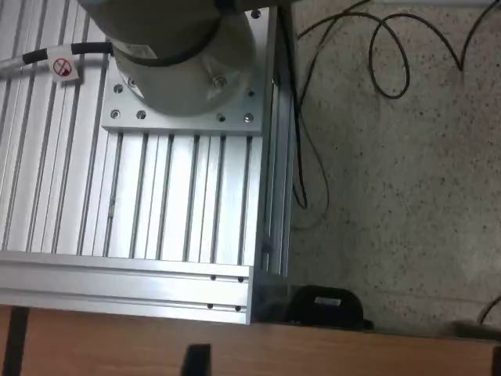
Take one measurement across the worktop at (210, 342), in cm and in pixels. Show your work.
Real size ≈ 52.5 cm
Endpoints: (26, 342), (483, 342)
Apparent size = 483 − 26 = 457 px
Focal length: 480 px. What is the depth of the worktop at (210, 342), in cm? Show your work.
Depth = focal length × real size ÷ apparent size = 480 × 52.5 ÷ 457 = 55.1 cm
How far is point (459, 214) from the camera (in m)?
1.255
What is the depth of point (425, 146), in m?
1.304
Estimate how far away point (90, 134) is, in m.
0.561
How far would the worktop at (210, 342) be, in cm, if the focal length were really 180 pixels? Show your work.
Depth = focal length × real size ÷ apparent size = 180 × 52.5 ÷ 457 = 20.7 cm
